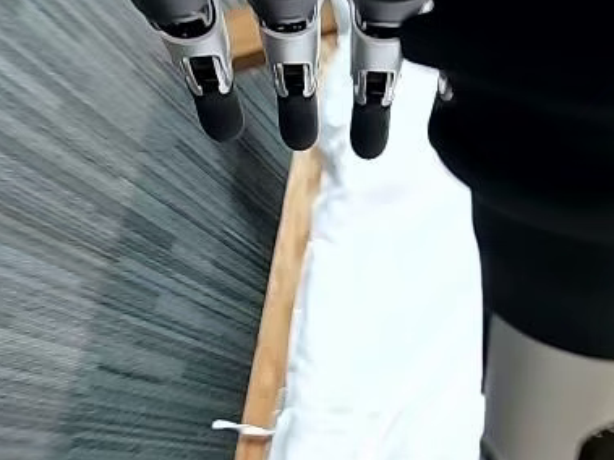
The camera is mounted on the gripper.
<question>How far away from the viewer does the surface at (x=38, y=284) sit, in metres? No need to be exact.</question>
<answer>0.62m or so.</answer>
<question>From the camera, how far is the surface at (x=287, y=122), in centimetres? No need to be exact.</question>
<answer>Somewhere near 21cm.</answer>
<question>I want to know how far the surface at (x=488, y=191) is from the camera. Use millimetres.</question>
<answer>About 69mm from the camera.</answer>
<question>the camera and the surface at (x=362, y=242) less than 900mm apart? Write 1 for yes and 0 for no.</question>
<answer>1</answer>
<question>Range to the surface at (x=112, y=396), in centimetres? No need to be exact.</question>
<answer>69cm, roughly.</answer>
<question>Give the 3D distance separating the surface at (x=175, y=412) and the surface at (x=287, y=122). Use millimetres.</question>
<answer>Approximately 683mm.</answer>
